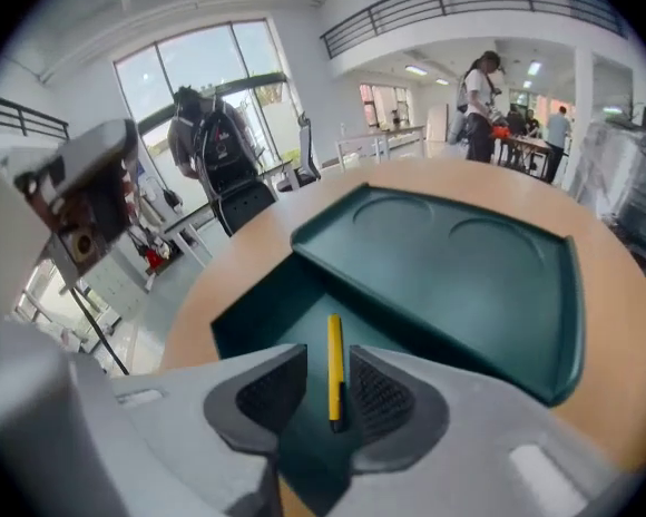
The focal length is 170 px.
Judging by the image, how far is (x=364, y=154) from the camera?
4.49m

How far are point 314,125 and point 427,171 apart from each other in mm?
4250

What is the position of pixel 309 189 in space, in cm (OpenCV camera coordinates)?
(-4.4, -21.6, 50.8)

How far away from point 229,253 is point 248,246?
0.05m

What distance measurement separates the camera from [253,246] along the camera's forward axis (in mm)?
350

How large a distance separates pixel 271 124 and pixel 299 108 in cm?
74.9

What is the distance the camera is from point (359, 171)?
52.1 cm

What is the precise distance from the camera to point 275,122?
3.18 metres

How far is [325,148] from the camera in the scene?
12.696 ft

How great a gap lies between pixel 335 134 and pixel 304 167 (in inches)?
117.78

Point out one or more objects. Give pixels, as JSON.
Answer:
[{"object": "yellow utility knife", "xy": [334, 360]}]

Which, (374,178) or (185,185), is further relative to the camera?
(185,185)

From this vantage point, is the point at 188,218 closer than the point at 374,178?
No

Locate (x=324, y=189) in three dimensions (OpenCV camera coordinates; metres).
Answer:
(0.004, -0.203, 0.477)

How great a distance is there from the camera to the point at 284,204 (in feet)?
1.56

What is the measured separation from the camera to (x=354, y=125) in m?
3.94

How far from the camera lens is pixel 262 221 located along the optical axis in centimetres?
43.8
